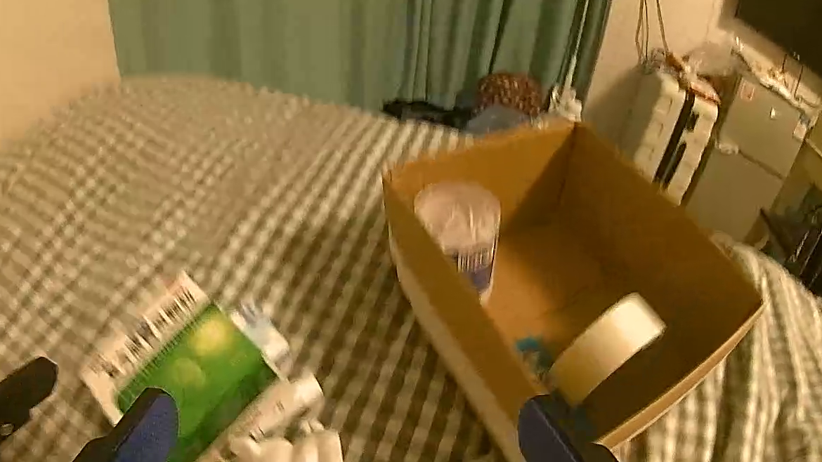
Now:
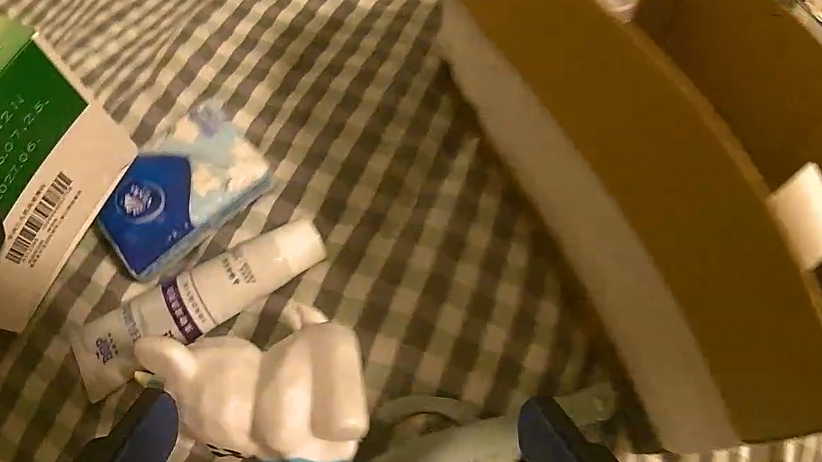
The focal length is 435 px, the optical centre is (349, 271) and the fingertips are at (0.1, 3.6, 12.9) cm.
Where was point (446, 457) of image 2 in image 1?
out of view
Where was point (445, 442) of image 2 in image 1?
out of view
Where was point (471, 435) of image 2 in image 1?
out of view
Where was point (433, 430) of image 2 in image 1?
out of view
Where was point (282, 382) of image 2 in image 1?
[303, 454]
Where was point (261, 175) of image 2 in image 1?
[284, 349]
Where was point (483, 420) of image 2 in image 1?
out of view
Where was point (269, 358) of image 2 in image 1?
[296, 445]
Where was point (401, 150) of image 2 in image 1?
[367, 325]
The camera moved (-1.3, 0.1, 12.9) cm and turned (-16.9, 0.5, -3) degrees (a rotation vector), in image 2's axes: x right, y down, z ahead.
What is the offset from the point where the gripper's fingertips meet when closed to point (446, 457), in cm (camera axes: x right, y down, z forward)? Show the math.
In image 1: out of view, so can't triangulate
Depth by eye ≈ 12.8 cm
Right of the camera ≈ 3.1 cm
Down from the camera ≈ 6.0 cm
From the fingertips = (right, down, depth) − fingertips = (3.1, 6.0, 12.8) − (0.1, 3.6, 12.9) = (3.0, 2.4, -0.1) cm
Between the fingers? no
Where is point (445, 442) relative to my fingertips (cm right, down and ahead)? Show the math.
In image 1: out of view, so can't triangulate
Depth by eye ≈ 12.9 cm
Right of the camera ≈ 3.1 cm
Down from the camera ≈ 5.5 cm
From the fingertips = (right, down, depth) − fingertips = (3.1, 5.5, 12.9) − (0.1, 3.6, 12.9) = (3.0, 1.9, 0.0) cm
Between the fingers? maybe
